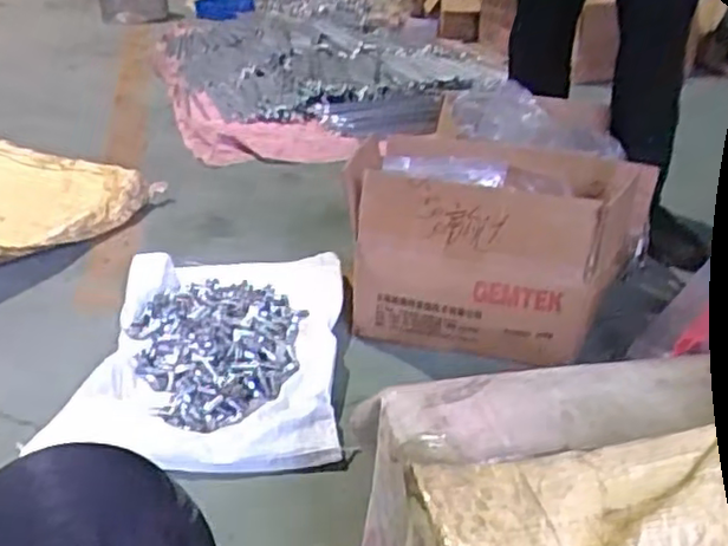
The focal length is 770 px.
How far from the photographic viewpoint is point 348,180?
121.7 centimetres

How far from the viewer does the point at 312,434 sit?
3.212 feet

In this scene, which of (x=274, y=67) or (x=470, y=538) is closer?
(x=470, y=538)

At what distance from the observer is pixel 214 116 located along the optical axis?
2.309 m

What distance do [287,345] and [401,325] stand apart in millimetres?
178

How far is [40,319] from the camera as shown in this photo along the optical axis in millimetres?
1260

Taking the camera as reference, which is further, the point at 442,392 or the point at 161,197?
the point at 161,197

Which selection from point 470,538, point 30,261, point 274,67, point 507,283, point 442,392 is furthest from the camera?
point 274,67

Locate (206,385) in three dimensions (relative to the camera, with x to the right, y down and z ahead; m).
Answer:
(-0.218, 0.156, 1.070)

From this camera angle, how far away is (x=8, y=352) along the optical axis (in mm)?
1171

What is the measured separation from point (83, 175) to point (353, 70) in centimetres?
123.7

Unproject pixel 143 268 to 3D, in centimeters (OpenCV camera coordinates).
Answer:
(-38.1, -0.7, 133.7)

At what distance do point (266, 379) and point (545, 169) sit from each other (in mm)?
579

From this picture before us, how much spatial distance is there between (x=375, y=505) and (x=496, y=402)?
0.139m

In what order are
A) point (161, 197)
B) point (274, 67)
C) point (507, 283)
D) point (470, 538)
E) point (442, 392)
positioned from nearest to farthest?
point (470, 538) → point (442, 392) → point (507, 283) → point (161, 197) → point (274, 67)

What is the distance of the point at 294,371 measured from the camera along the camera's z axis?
113.4 cm

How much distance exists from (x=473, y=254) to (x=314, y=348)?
28.6 cm

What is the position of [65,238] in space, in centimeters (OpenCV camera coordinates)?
(-58.8, -6.9, 152.3)

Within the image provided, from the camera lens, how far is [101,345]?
1.179 meters

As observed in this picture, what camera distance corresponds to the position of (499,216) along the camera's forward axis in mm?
1146

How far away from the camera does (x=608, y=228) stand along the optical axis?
1.100 meters

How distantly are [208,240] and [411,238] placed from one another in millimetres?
602

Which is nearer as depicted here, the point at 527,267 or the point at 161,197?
the point at 527,267
